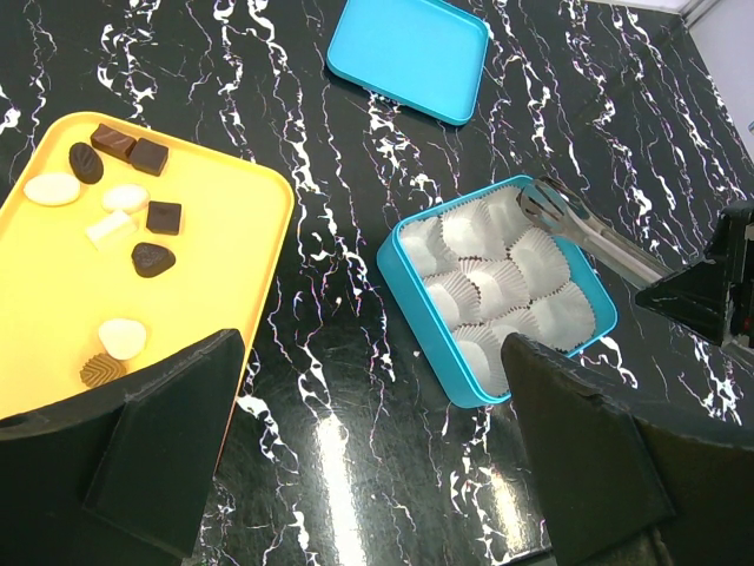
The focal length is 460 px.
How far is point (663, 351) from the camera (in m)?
0.53
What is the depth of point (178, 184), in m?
0.43
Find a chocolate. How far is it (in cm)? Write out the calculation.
Location: (85, 162)
Opposite edges: (73, 171), (98, 154)
Span in the image = sqrt((98 - 73)^2 + (171 - 154)^2) = 30 px
Actual span: about 2.4 cm
Depth = focal length * actual span / span in the image = 460 * 2.4 / 30 = 36.8 cm
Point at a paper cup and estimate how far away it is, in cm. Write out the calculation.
Location: (535, 254)
Opposite edges: (525, 233), (555, 290)
Span in the image = sqrt((555 - 525)^2 + (290 - 233)^2) = 64 px
Actual span: about 6.8 cm
Depth = focal length * actual span / span in the image = 460 * 6.8 / 64 = 48.9 cm
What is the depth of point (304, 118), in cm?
49.3
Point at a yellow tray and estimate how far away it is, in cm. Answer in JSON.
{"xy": [61, 285], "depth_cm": 36.9}
